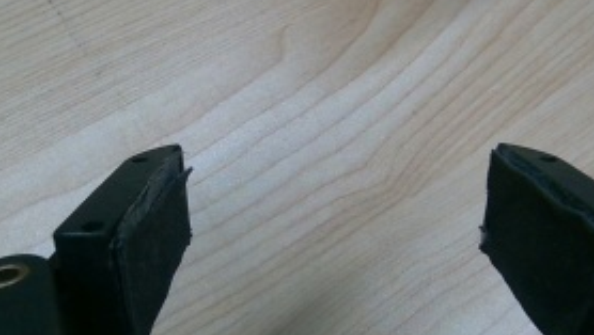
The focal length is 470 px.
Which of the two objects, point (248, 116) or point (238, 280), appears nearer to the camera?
point (238, 280)

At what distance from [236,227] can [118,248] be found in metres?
0.082

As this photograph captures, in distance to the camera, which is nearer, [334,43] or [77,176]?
[77,176]

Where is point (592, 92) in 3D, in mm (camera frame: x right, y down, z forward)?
(122, -31, 189)

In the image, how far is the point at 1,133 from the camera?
0.527 ft

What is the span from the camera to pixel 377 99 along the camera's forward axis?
7.03 inches

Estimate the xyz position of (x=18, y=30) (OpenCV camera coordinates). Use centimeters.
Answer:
(-10.5, -5.2, 17.9)

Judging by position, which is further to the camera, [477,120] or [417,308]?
[477,120]

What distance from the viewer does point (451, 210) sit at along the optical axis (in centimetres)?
16.1

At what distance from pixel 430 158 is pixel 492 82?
0.047 metres

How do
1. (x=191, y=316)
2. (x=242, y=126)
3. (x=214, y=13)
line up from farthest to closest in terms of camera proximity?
1. (x=214, y=13)
2. (x=242, y=126)
3. (x=191, y=316)

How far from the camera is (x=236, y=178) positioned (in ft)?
0.526

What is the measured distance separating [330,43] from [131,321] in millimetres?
142

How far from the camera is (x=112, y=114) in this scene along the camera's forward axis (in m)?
0.167

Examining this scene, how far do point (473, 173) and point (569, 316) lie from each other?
3.74 inches

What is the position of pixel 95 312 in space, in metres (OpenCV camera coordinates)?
(-0.032, 0.023, 0.073)

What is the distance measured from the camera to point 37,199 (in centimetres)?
15.2

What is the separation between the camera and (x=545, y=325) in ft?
0.278

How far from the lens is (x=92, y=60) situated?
0.176m

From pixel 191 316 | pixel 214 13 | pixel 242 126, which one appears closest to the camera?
pixel 191 316

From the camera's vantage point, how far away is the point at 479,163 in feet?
0.559

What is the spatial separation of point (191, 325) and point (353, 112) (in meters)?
0.094

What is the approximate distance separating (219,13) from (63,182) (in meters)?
0.089
